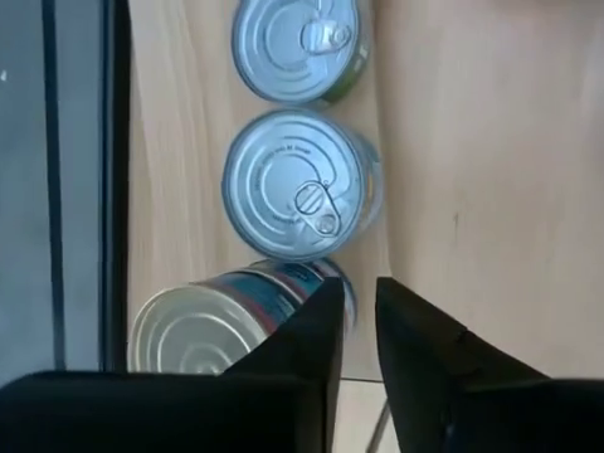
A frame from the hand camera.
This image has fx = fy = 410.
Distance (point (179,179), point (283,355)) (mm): 289
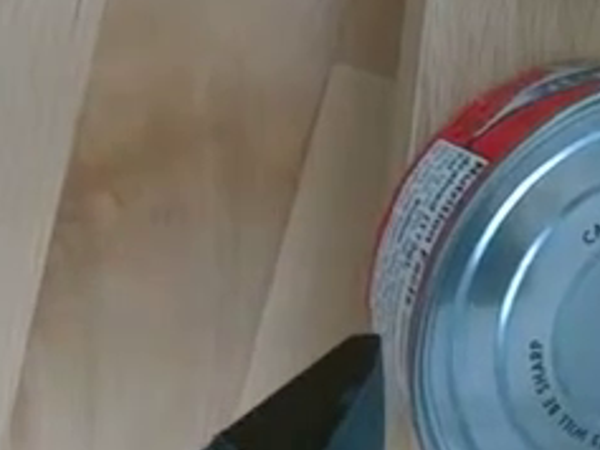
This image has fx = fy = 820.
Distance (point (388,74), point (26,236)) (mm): 84
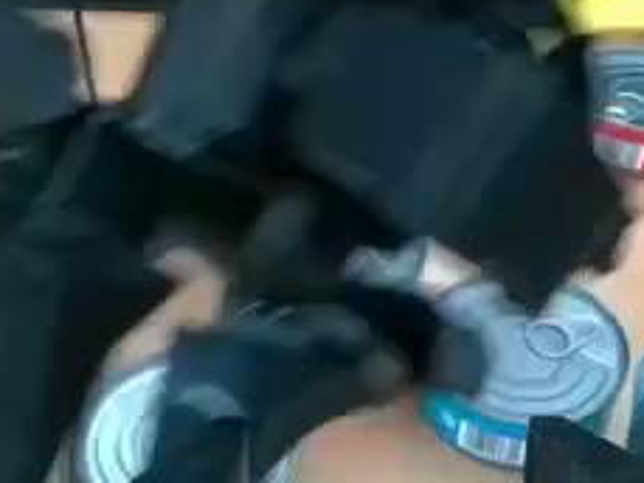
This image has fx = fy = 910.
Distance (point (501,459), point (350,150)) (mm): 224
